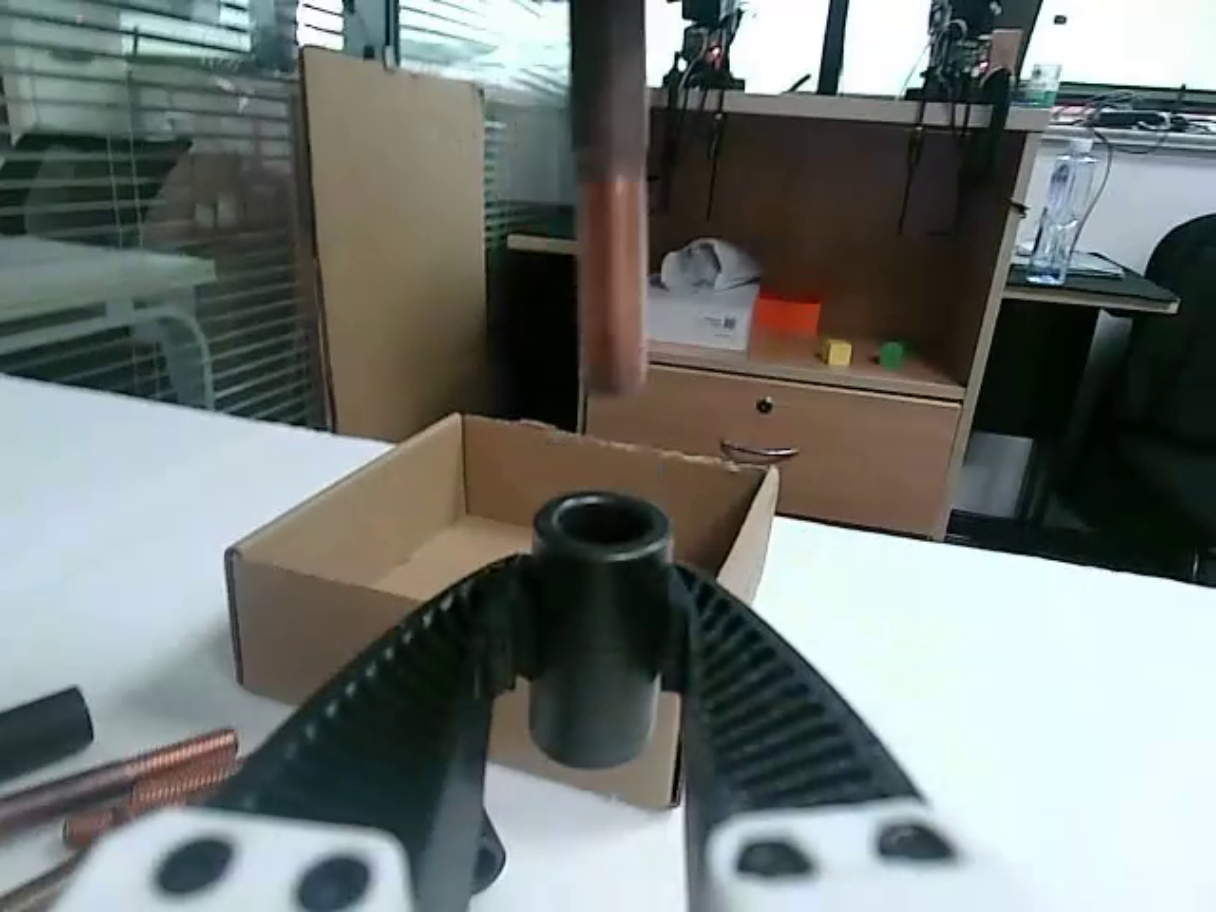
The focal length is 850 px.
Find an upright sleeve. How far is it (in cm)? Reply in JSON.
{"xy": [599, 656], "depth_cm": 12.2}
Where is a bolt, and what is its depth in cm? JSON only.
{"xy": [612, 190], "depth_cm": 11.1}
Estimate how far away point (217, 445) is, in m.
0.492
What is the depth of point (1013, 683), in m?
0.331
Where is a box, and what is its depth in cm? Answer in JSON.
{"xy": [325, 595], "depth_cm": 26.0}
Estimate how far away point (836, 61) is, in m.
1.689
